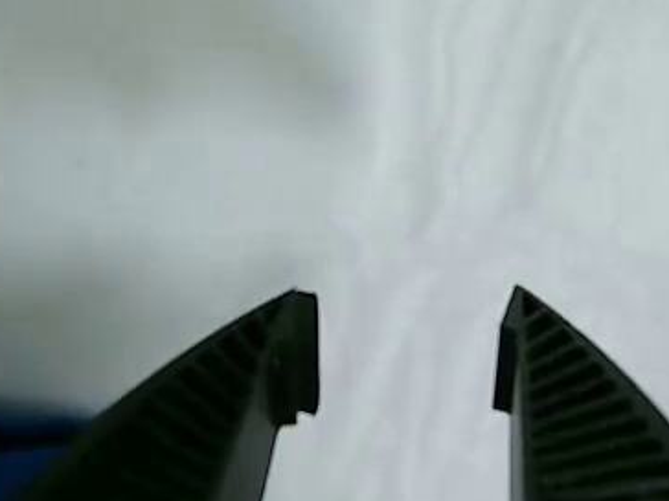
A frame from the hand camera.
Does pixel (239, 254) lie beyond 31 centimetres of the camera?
no
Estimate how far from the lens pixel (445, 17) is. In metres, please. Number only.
0.146
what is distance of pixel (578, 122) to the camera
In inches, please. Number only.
6.0
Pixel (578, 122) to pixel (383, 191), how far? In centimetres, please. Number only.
3.9
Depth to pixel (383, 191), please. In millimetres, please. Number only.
161
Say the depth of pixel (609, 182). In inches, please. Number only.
6.2
